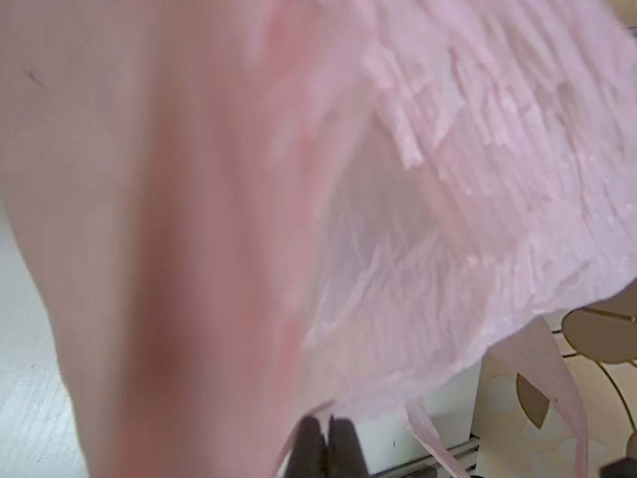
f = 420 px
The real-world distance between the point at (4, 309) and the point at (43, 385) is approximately 4.2 cm.
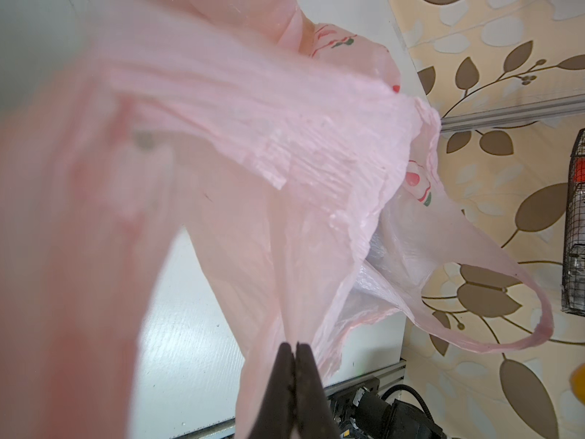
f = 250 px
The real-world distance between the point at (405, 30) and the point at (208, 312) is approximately 69.1 cm.
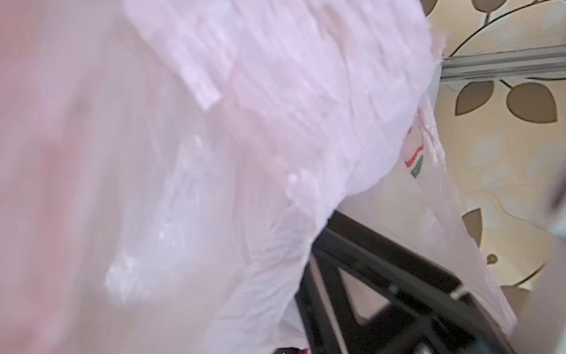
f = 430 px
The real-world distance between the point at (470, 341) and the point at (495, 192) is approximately 76.7 cm.
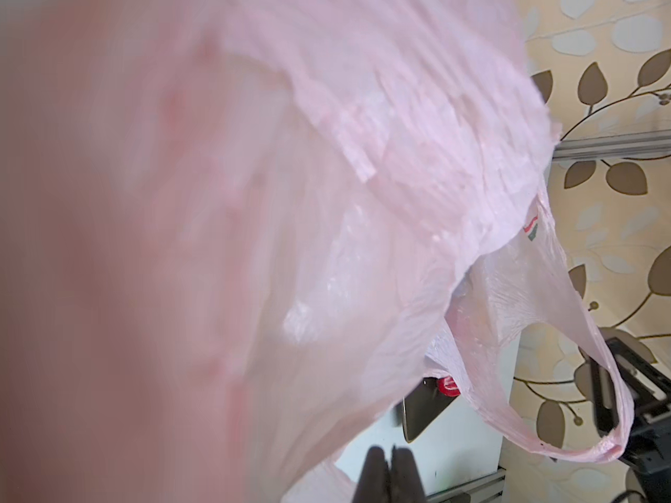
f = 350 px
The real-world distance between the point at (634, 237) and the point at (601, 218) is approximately 7.9 cm.
